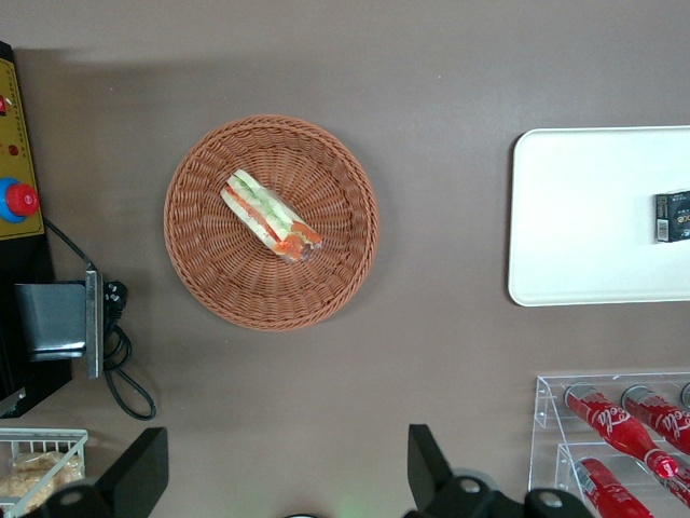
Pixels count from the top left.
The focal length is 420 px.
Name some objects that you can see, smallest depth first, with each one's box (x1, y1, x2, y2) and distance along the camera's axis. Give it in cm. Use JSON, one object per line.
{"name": "wrapped sandwich", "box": [221, 169, 322, 263], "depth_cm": 52.6}
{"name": "emergency stop button", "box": [0, 178, 39, 223], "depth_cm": 53.6}
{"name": "red soda bottle", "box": [575, 458, 653, 518], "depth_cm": 54.8}
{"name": "red soda bottle", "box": [565, 383, 678, 478], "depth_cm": 56.9}
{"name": "red soda bottle", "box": [621, 385, 690, 454], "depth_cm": 59.8}
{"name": "round wicker basket", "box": [165, 115, 378, 331], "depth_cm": 62.2}
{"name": "white tray", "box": [509, 126, 690, 306], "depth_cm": 63.5}
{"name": "packaged bread", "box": [13, 451, 84, 480], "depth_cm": 64.7}
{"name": "white plastic basket", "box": [0, 428, 88, 518], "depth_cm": 66.5}
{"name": "clear plastic bin", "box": [529, 372, 690, 518], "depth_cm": 70.2}

